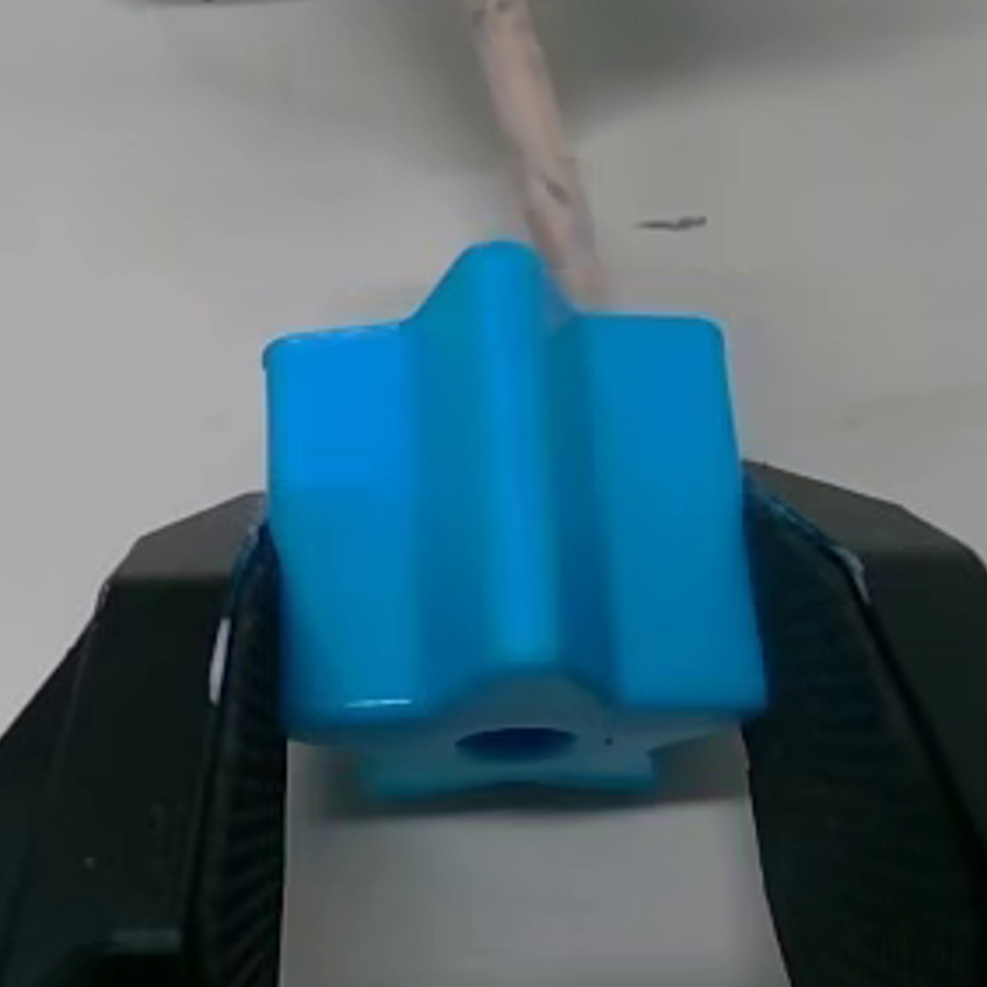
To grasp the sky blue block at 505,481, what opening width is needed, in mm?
30 mm
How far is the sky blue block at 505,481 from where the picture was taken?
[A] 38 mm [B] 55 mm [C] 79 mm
C
